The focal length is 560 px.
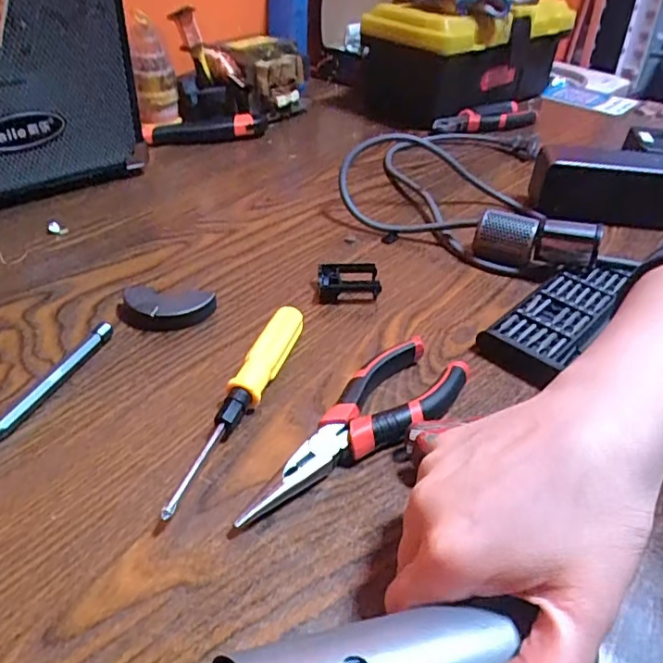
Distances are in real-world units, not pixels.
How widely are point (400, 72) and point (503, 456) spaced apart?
1.870 feet

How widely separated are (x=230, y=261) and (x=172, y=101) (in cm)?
32.1

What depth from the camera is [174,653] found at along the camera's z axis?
0.22m

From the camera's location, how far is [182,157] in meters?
0.55

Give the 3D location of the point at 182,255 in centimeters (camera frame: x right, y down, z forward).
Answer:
(-11.4, -5.9, 43.3)

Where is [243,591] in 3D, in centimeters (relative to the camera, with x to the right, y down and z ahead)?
(-3.7, 11.0, 23.8)

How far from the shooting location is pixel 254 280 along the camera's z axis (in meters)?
0.41

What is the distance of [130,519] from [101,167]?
0.36 metres

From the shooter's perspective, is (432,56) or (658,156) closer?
(658,156)

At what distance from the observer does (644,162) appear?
485 mm

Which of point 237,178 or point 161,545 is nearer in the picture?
point 161,545

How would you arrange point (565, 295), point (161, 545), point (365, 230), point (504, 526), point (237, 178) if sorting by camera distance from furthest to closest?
point (237, 178)
point (365, 230)
point (565, 295)
point (161, 545)
point (504, 526)

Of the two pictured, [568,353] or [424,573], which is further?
[568,353]

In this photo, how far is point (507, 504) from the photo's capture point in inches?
7.53

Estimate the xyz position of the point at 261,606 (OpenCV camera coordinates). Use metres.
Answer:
(-0.029, 0.114, 0.233)

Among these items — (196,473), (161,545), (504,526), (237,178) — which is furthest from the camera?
(237,178)

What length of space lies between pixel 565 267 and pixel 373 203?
0.577 feet

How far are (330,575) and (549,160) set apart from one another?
1.284 ft

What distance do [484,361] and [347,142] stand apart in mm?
440

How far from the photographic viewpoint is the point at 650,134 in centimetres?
53.6

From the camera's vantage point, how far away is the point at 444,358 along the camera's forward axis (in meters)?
0.36

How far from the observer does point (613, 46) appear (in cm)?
115.0

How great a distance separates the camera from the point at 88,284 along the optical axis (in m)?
0.40
